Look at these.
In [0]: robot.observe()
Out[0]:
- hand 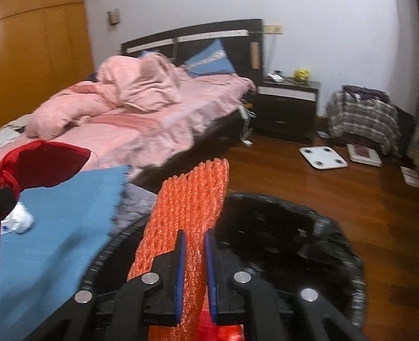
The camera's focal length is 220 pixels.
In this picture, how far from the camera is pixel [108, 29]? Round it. 2.5 m
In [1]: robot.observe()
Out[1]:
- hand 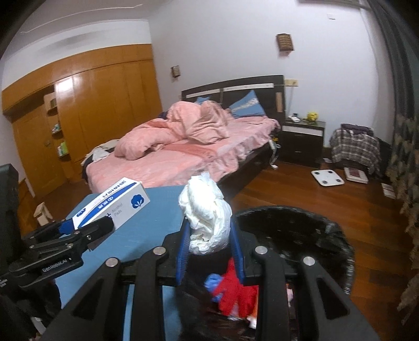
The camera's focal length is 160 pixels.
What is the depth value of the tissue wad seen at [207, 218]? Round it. 0.1 m
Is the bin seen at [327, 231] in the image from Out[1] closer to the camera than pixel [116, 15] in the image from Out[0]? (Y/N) Y
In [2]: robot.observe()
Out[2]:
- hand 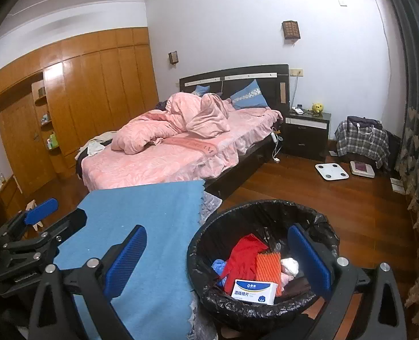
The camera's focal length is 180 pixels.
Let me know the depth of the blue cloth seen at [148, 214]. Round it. 0.5 m
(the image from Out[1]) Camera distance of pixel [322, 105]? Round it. 1.4 m
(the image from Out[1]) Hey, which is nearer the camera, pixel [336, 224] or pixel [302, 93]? Pixel [336, 224]
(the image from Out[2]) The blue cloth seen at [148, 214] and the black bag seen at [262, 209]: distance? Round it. 0.4 m
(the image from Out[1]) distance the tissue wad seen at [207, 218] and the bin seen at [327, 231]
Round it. 0.3 m
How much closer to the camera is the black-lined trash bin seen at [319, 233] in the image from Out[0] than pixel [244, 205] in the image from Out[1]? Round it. 1.0 m
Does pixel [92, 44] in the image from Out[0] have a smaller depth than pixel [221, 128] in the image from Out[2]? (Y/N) N
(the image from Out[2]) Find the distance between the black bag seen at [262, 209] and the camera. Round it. 0.5 m
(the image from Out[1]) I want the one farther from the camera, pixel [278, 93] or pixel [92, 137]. Pixel [92, 137]
